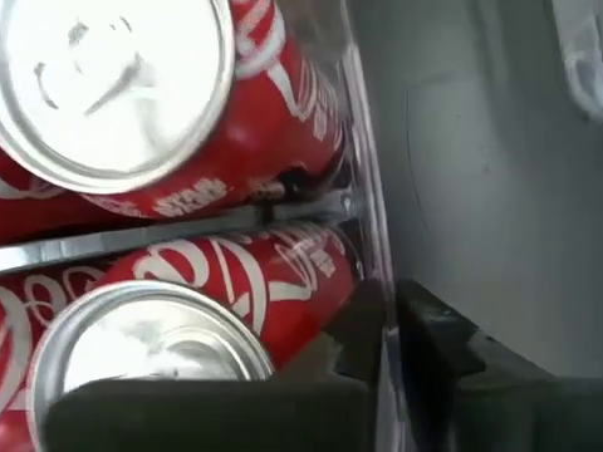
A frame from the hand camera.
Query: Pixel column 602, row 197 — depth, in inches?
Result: 6.8in.
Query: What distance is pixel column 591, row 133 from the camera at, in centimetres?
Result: 17.3cm.
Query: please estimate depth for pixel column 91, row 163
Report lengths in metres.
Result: 0.086m.
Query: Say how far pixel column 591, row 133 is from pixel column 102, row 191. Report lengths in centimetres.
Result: 19.7cm.
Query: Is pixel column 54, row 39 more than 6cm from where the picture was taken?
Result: Yep.
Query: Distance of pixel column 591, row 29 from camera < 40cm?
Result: Yep.
